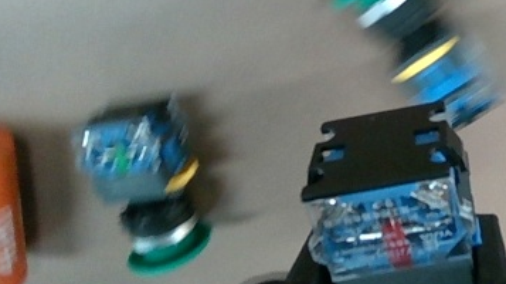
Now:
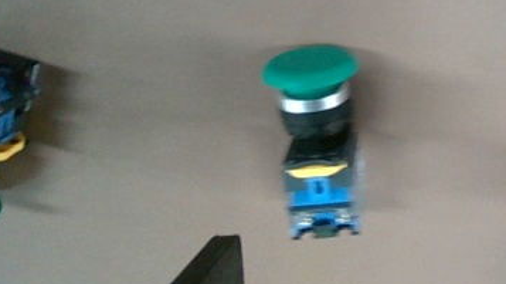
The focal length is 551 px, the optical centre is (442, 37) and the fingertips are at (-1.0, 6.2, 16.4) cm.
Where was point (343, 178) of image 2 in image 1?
[461, 53]
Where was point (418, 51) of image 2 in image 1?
out of view
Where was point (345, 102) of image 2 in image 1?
out of view
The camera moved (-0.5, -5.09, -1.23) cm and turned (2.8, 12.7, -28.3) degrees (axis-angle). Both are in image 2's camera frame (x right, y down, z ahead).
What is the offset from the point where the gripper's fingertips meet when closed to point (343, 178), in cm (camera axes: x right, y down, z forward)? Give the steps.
Match in image 1: (461, 53)
Lens distortion: small
Without the rotation = (461, 53) rotated by (-2.8, -12.7, 28.3) degrees = (326, 57)
Shift in y = 57 − 178 = -121 px
Pixels from centre = 57 − 37 = 20 px
Depth = (focal length × move down − pixels from centre × move ahead) ÷ shift = (551 × (-5.09) − 20 × (-1.23)) ÷ (-121) = (-2804.59 − (-24.6)) ÷ (-121) = -2779.99 ÷ (-121) = 23.0 cm
Right of the camera = (x − centre x) × depth ÷ focal length = (343 − 442) × 23.0 ÷ 551 = -4.1 cm
Down from the camera = (y − centre y) × depth ÷ focal length = (178 − 37) × 23.0 ÷ 551 = 5.9 cm
From the fingertips = (right, down, depth) − fingertips = (-4.1, 5.9, 23.0) − (-1.0, 6.2, 16.4) = (-3.1, -0.3, 6.6) cm
Between the fingers? no
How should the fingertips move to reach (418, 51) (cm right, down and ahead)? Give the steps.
Match in image 1: out of view, so can't triangulate
Depth by eye ≈ 25.0 cm
Right of the camera = (x − centre x) × depth ÷ focal length = (418 − 442) × 25.0 ÷ 551 = -1.1 cm
Down from the camera = (y − centre y) × depth ÷ focal length = (51 − 37) × 25.0 ÷ 551 = 0.6 cm
From the fingertips = (right, down, depth) − fingertips = (-1.1, 0.6, 25.0) − (-1.0, 6.2, 16.4) = (-0.1, -5.6, 8.6) cm
Between the fingers? no
